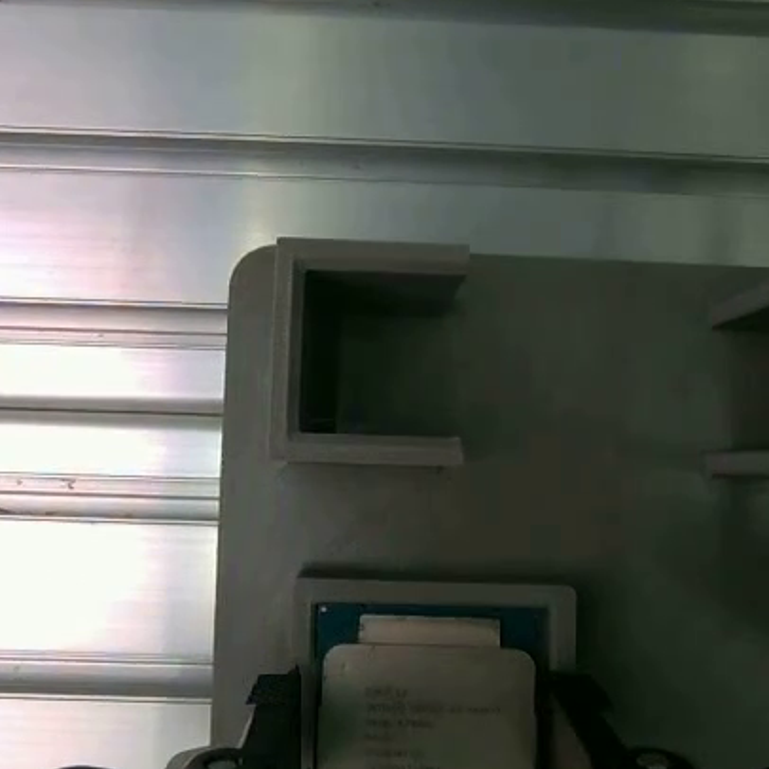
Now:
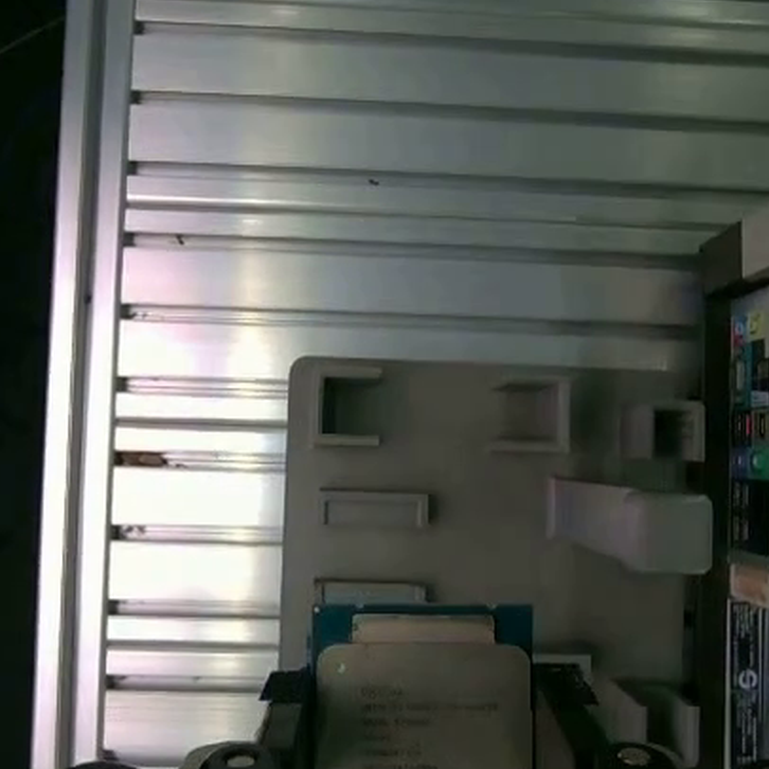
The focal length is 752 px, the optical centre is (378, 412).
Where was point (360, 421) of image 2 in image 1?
[398, 402]
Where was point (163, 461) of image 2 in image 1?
out of view
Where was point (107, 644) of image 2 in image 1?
out of view
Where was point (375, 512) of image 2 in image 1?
[439, 628]
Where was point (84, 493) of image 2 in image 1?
out of view
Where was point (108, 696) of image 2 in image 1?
out of view
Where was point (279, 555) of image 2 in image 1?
[206, 719]
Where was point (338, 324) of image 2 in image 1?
[344, 180]
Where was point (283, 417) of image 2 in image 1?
[215, 394]
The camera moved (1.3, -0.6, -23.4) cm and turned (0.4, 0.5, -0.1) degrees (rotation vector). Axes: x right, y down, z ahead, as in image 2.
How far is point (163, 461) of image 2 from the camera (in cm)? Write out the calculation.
Same point in image 1: out of view, so can't triangulate
Depth ≈ 40.5 cm
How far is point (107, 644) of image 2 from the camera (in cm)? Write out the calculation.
Same point in image 1: out of view, so can't triangulate
Depth ≈ 40.0 cm
